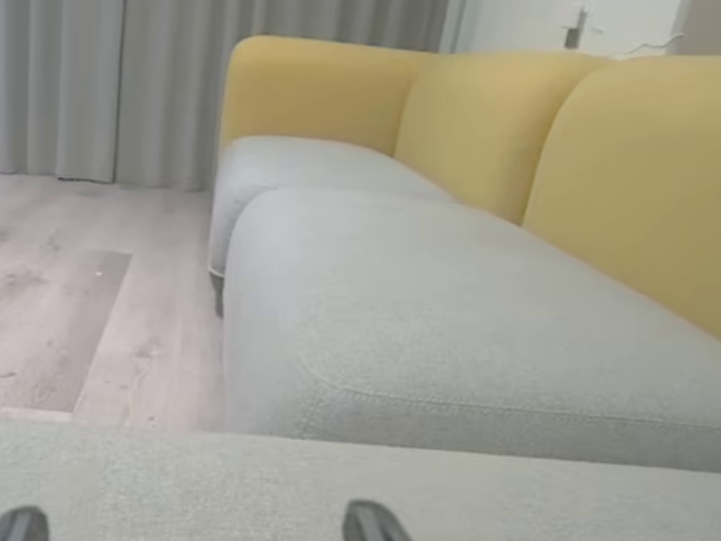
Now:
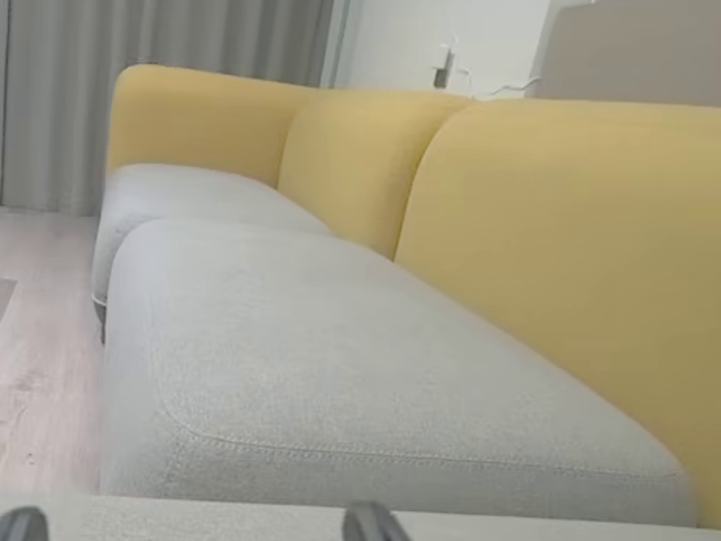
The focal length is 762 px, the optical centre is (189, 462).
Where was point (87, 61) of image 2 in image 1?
[201, 40]
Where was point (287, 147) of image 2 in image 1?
[405, 114]
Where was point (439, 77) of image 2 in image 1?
[571, 36]
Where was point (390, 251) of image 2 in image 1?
[516, 217]
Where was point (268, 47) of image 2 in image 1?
[385, 15]
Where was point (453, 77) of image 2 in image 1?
[586, 36]
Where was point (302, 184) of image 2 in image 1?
[422, 152]
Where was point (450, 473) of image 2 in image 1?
[591, 429]
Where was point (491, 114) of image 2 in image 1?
[628, 73]
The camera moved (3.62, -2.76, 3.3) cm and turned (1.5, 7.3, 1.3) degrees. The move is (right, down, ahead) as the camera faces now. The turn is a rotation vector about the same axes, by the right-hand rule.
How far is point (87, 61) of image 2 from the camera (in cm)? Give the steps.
Same point in image 1: (201, 40)
Lens distortion: small
With the camera's turn undone = (201, 40) rotated by (-1.5, -7.3, -1.3) degrees = (95, 64)
Shift in x = 95 - 87 = 8 px, too small to triangulate
Estimated depth ~ 346.1 cm
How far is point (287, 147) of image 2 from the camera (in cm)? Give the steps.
Same point in image 1: (405, 114)
Lens distortion: small
With the camera's turn undone = (405, 114) rotated by (-1.5, -7.3, -1.3) degrees = (294, 143)
Shift in x = 294 - 287 = 7 px, too small to triangulate
Estimated depth ~ 270.3 cm
